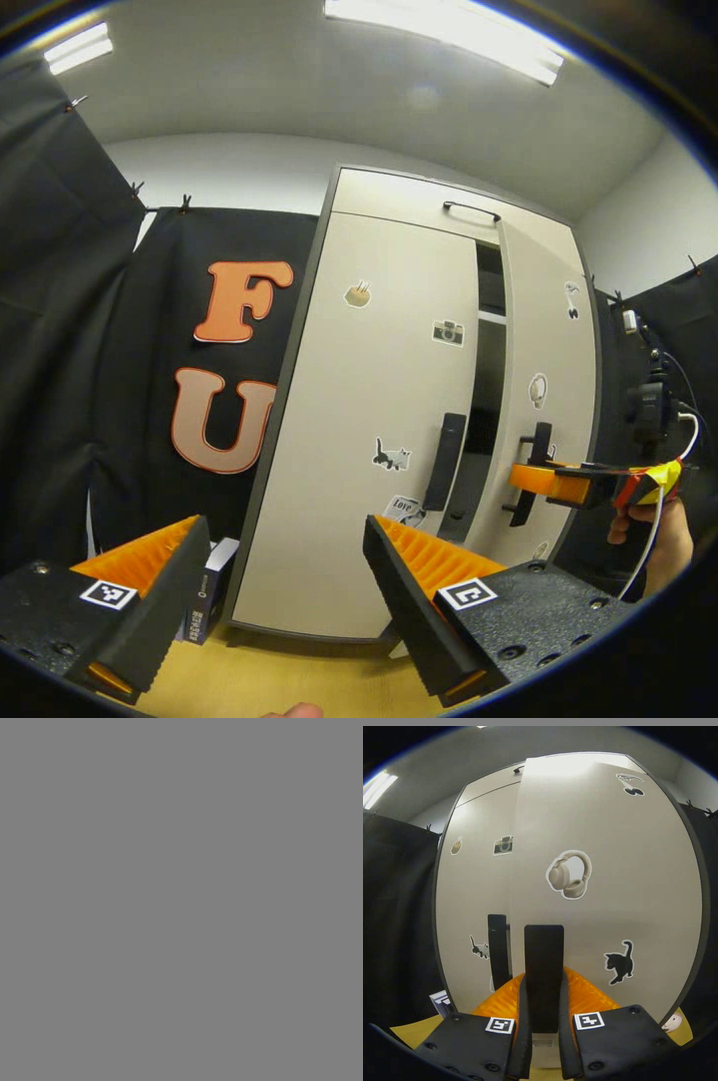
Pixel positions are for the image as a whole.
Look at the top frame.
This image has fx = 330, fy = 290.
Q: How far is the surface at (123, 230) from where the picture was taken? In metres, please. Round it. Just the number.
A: 0.69
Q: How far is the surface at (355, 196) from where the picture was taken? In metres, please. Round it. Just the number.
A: 0.51
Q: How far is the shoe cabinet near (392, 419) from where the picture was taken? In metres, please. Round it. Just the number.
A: 0.40
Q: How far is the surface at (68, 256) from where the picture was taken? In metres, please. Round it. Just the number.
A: 0.46
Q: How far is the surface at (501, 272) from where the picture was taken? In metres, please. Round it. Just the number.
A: 0.58
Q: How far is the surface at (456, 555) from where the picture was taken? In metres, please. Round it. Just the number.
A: 0.10
